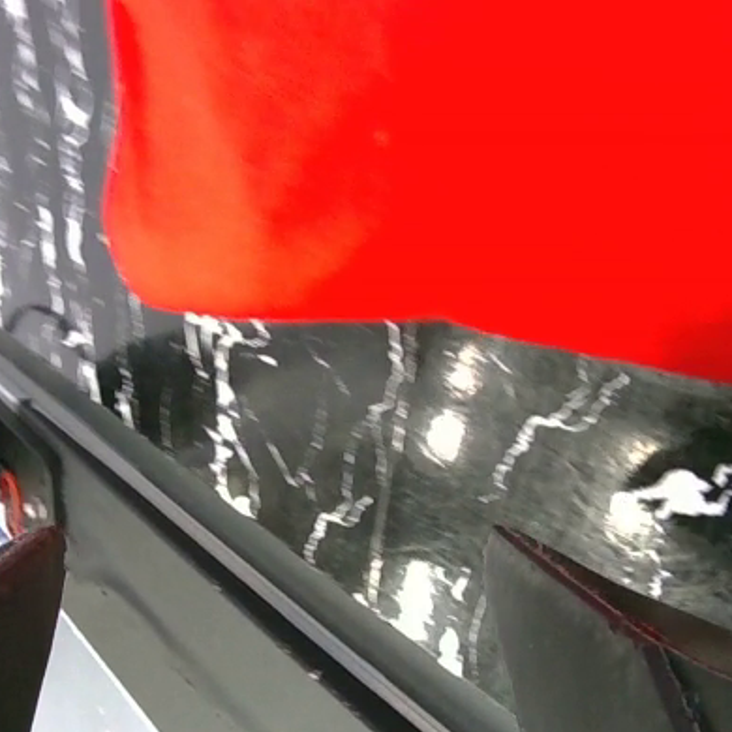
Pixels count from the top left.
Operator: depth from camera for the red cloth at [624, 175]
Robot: Close to 13.2 centimeters.
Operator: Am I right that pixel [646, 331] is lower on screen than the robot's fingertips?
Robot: No.
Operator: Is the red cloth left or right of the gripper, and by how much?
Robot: Something like 6.4 centimeters right.
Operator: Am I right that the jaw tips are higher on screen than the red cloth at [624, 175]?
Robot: No.
